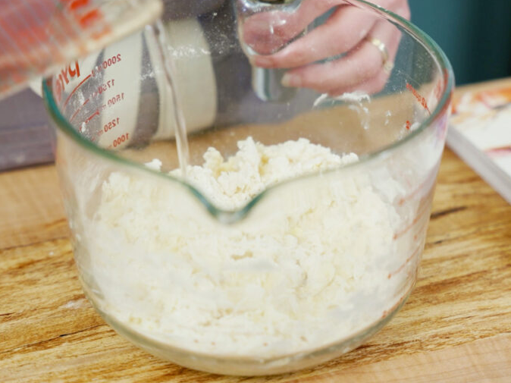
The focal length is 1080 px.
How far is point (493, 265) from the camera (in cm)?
71.7
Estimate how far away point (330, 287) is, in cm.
58.5
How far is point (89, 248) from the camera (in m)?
0.601
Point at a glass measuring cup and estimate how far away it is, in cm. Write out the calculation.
Pixel: (285, 228)
Opposite edges: (101, 312), (418, 29)
Size in pixels = sqrt((418 - 101)^2 + (312 - 29)^2) = 425 px
Actual size: about 23.5 cm
Depth = focal length * actual size / size in pixels = 1080 * 23.5 / 425 = 59.7 cm
